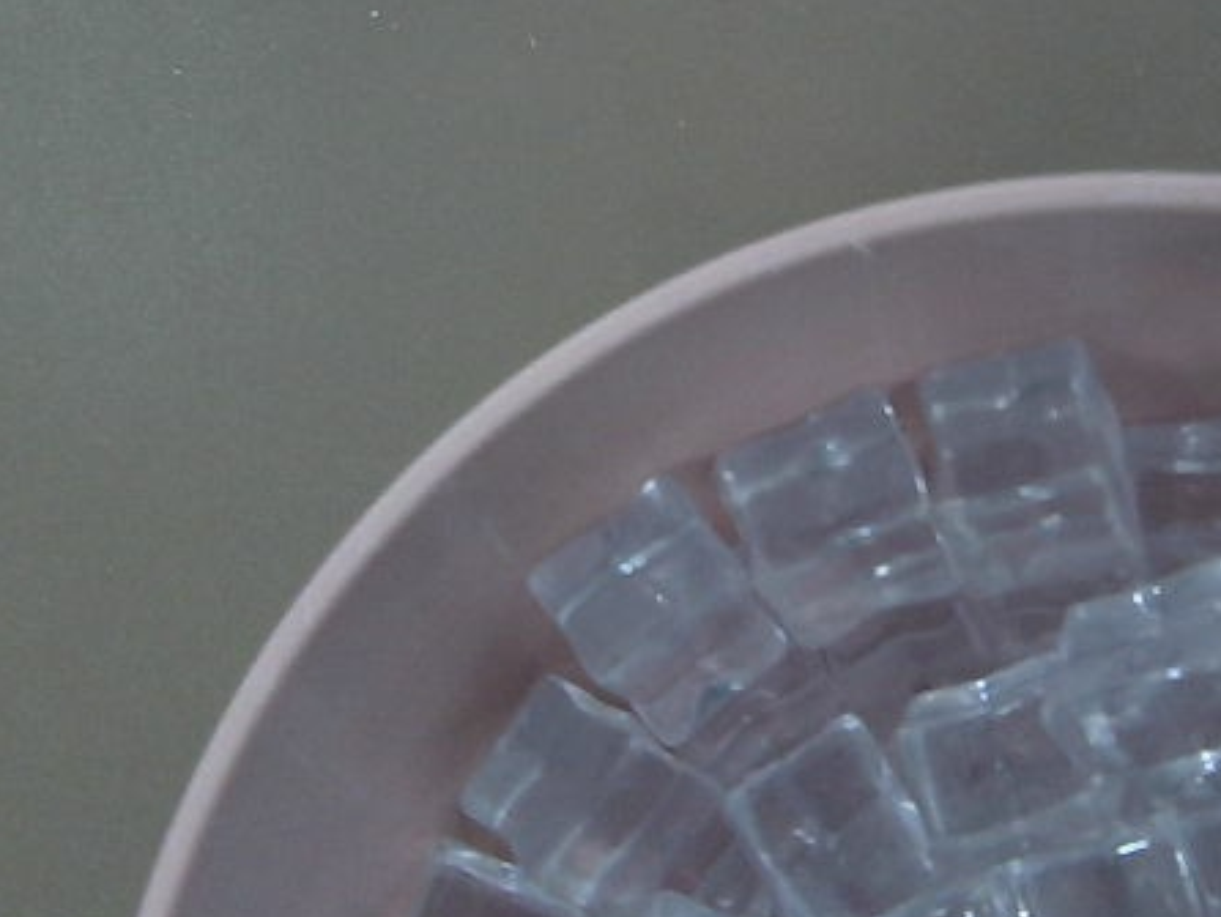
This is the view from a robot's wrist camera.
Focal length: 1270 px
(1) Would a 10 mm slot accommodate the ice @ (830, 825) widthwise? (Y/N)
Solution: N.
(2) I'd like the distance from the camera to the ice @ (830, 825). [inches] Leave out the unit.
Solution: 6.3
